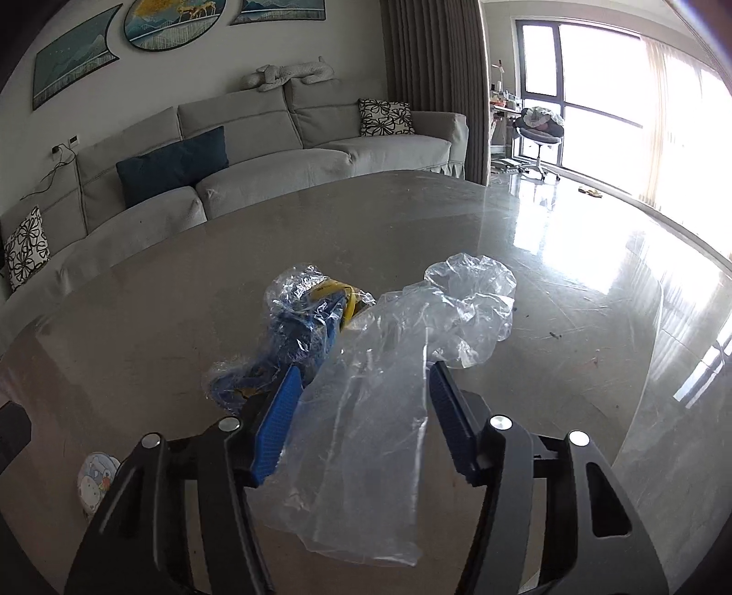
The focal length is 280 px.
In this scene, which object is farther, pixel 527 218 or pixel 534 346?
pixel 527 218

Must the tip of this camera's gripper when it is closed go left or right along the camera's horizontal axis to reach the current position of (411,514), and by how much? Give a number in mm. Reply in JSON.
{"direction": "right", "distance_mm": 23}

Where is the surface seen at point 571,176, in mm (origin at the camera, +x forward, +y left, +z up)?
(2435, -2477, 1502)

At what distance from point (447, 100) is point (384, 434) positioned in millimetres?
2242

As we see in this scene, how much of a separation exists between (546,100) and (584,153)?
0.821m

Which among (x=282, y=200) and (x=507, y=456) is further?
(x=282, y=200)

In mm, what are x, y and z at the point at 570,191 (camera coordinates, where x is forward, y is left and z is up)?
(2039, -2002, 1079)

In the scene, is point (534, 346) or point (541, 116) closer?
point (534, 346)

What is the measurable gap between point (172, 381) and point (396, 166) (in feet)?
4.823

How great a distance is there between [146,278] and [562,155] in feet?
13.006

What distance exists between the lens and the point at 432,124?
1578 millimetres

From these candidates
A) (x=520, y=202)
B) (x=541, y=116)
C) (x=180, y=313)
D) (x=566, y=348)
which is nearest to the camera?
(x=566, y=348)

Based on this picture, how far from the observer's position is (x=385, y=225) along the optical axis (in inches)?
15.89

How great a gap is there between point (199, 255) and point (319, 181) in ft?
3.067

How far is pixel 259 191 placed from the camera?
105.4 centimetres

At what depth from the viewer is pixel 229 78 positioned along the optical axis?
4.154 ft

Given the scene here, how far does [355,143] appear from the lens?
1.368m

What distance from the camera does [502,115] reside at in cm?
231.5

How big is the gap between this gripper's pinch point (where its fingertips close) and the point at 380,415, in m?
0.019

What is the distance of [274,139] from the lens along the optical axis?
4.730 feet

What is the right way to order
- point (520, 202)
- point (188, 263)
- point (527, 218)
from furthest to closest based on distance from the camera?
point (520, 202) > point (527, 218) > point (188, 263)

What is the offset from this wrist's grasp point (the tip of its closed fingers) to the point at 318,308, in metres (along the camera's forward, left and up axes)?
(0.053, 0.032, 0.032)

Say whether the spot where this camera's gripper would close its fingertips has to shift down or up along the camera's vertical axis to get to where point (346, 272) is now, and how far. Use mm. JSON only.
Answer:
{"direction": "up", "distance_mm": 68}

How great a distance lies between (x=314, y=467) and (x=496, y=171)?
3.030m

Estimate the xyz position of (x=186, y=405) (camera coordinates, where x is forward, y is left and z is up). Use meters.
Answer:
(0.176, 0.140, -0.081)

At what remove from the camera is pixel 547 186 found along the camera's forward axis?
211.7 centimetres

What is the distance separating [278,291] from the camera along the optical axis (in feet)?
0.658
